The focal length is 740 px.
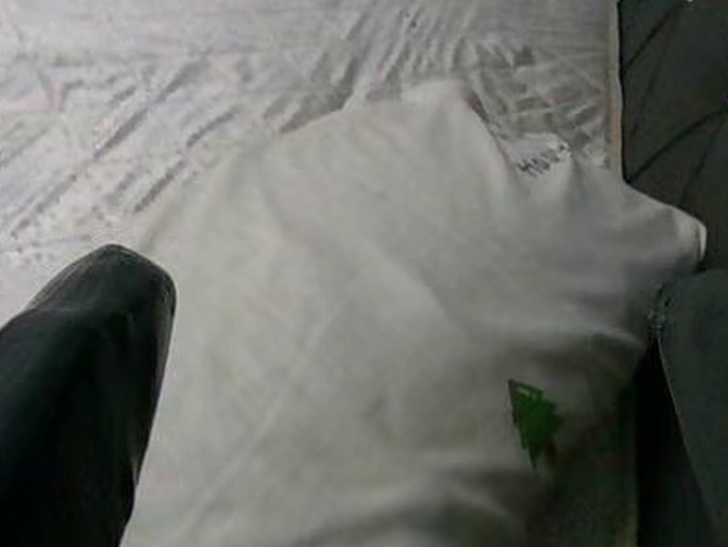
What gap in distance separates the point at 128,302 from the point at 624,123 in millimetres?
897

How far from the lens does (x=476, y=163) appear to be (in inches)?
20.15

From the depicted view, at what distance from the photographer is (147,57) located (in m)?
0.837

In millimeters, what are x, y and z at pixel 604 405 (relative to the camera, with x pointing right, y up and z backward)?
(147, -81, -459)

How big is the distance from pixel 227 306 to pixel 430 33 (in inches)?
28.83

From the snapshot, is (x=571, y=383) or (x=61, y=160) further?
(x=61, y=160)

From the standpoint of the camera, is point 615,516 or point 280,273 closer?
point 280,273

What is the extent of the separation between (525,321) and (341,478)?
0.150 m

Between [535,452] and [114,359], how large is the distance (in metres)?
0.346

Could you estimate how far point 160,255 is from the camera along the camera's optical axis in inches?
15.78

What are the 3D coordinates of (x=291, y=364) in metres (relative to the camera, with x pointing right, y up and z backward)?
(-0.034, -0.043, -0.351)

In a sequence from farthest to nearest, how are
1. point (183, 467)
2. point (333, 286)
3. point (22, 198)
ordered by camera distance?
point (22, 198) → point (333, 286) → point (183, 467)

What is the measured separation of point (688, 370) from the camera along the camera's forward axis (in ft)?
0.315

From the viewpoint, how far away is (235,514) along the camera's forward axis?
302 millimetres

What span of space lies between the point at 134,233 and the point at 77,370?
14.67 inches

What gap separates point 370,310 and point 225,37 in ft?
2.059

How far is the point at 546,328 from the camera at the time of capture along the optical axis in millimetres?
422

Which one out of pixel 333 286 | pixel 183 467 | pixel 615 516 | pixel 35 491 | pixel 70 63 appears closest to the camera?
pixel 35 491

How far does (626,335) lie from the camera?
0.470 m

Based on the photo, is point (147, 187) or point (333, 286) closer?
point (333, 286)

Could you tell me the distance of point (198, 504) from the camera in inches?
11.90

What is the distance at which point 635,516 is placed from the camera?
20.25 inches

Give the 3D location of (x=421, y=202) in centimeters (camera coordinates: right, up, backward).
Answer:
(3.5, 4.4, -46.3)
